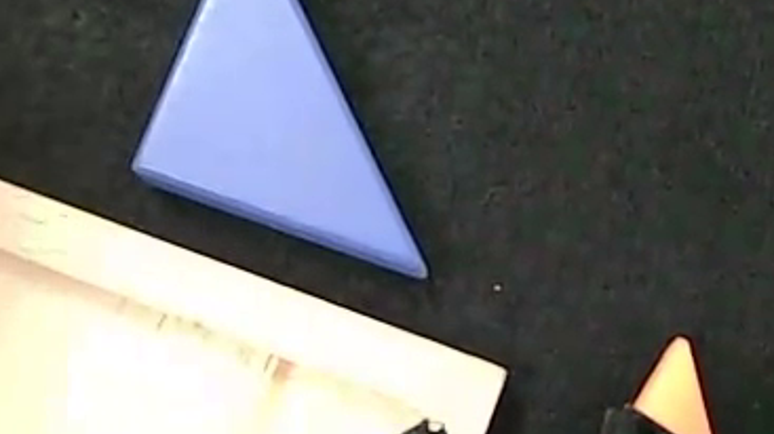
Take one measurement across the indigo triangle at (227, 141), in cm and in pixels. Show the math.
Actual size ≈ 3.3 cm
Endpoints: (146, 180), (338, 89)
Apparent size = sqrt((338 - 146)^2 + (180 - 89)^2) = 212 px
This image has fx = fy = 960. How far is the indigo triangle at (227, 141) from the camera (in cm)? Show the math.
Distance from the camera = focal length * actual size / apparent size = 960 * 3.3 / 212 = 14.9 cm
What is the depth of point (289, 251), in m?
0.154
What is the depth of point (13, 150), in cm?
15.3
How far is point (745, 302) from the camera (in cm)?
15.7
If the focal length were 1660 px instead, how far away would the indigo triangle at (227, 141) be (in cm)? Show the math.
Distance from the camera = focal length * actual size / apparent size = 1660 * 3.3 / 212 = 25.8 cm
